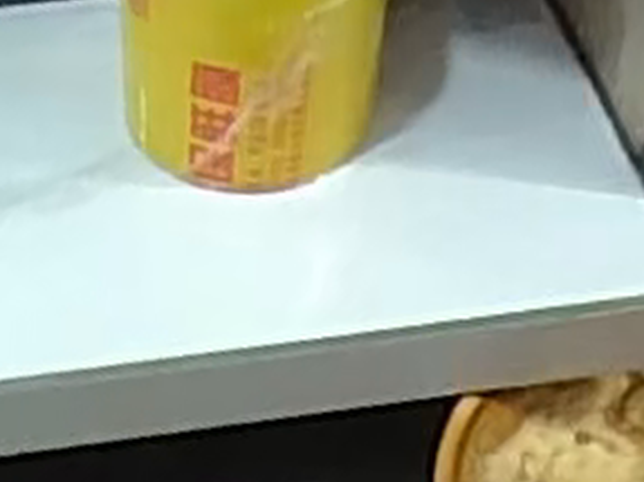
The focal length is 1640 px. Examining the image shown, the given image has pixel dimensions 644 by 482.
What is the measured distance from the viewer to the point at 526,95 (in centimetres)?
67.5

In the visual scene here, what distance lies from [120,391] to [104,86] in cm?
15.9

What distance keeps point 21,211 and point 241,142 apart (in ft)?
0.286

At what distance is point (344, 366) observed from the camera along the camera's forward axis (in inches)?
23.55

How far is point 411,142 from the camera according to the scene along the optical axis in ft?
2.164

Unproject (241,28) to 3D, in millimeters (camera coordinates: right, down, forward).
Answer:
(-28, -74, 576)

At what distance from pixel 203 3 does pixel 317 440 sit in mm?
170

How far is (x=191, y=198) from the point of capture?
24.70 inches

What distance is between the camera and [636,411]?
66.4cm

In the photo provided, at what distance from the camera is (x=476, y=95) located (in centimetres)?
67.9

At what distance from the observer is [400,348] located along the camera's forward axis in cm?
59.6

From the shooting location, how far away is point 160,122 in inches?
24.55

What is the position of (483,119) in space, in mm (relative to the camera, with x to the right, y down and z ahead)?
(63, -48, 670)

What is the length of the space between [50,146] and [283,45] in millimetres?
114

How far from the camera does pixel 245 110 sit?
1.974ft

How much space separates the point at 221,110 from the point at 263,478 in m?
0.144

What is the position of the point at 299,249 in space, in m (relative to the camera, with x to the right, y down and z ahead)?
(-0.009, 0.003, 0.631)
